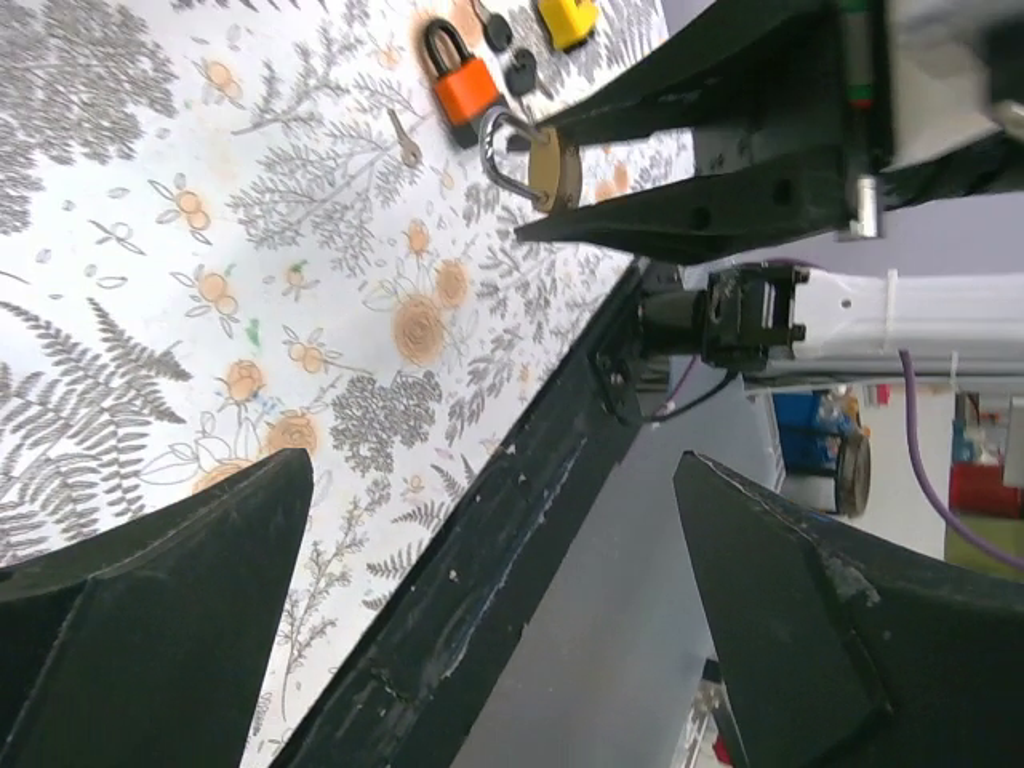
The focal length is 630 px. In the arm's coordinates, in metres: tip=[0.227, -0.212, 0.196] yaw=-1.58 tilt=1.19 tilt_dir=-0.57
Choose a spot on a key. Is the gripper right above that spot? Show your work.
Key: pixel (410, 151)
Spot straight below the gripper: (150, 440)
Gap right in the picture ≈ 0.138 m
Gap up in the picture ≈ 0.164 m
Picture right, in the arm's axes = (cos(yaw), sin(yaw)) = (cos(-1.58), sin(-1.58)) = (-0.009, -1.000)
Picture up, in the arm's axes = (-sin(yaw), cos(yaw)) = (1.000, -0.009)
Move = gap right * picture right + gap up * picture up = 0.138 * (-0.009, -1.000) + 0.164 * (1.000, -0.009) = (0.163, -0.139) m
Target = tip + move = (0.227, -0.212) + (0.163, -0.139) = (0.390, -0.351) m
Distance to move = sqrt(0.163^2 + (-0.139)^2) = 0.214 m
Lined up (within 0.02 m)? 0.214 >= 0.02, so no
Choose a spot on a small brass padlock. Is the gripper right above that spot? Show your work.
Small brass padlock: pixel (552, 188)
Spot straight below the gripper: (150, 440)
Gap right in the picture ≈ 0.076 m
Gap up in the picture ≈ 0.096 m
Picture right, in the arm's axes = (cos(yaw), sin(yaw)) = (cos(-1.58), sin(-1.58)) = (-0.009, -1.000)
Picture up, in the arm's axes = (-sin(yaw), cos(yaw)) = (1.000, -0.009)
Move = gap right * picture right + gap up * picture up = 0.076 * (-0.009, -1.000) + 0.096 * (1.000, -0.009) = (0.095, -0.077) m
Target = tip + move = (0.227, -0.212) + (0.095, -0.077) = (0.322, -0.289) m
Distance to move = sqrt(0.095^2 + (-0.077)^2) = 0.122 m
Lined up (within 0.02 m)? 0.122 >= 0.02, so no
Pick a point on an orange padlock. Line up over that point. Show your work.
Orange padlock: pixel (468, 92)
Spot straight below the gripper: (150, 440)
Gap right in the picture ≈ 0.166 m
Gap up in the picture ≈ 0.206 m
Picture right, in the arm's axes = (cos(yaw), sin(yaw)) = (cos(-1.58), sin(-1.58)) = (-0.009, -1.000)
Picture up, in the arm's axes = (-sin(yaw), cos(yaw)) = (1.000, -0.009)
Move = gap right * picture right + gap up * picture up = 0.166 * (-0.009, -1.000) + 0.206 * (1.000, -0.009) = (0.205, -0.168) m
Target = tip + move = (0.227, -0.212) + (0.205, -0.168) = (0.432, -0.380) m
Distance to move = sqrt(0.205^2 + (-0.168)^2) = 0.265 m
Lined up to begin with (within 0.02 m)? 0.265 >= 0.02, so no
